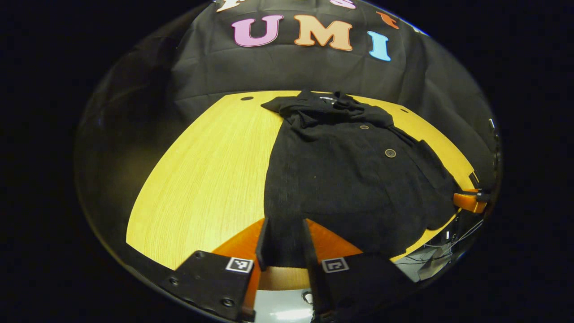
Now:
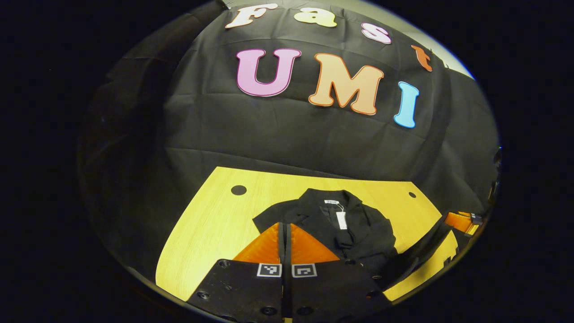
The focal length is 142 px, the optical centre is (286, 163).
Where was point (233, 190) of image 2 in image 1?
[241, 99]
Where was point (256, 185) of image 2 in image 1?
[261, 96]
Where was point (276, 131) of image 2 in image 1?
[272, 66]
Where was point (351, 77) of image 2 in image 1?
[325, 27]
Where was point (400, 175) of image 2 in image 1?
[390, 98]
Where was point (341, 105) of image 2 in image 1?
[322, 44]
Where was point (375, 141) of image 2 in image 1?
[357, 70]
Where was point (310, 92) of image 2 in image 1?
[295, 38]
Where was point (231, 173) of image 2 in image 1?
[238, 95]
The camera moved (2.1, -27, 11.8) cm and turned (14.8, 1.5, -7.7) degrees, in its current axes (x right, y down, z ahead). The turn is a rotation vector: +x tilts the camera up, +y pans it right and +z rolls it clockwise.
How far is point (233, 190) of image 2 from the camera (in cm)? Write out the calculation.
Match in image 1: (241, 99)
Lens distortion: too large to triangulate
Estimated depth ≈ 43.8 cm
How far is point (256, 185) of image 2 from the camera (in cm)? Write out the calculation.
Match in image 1: (261, 96)
Lens distortion: too large to triangulate
Estimated depth ≈ 48.6 cm
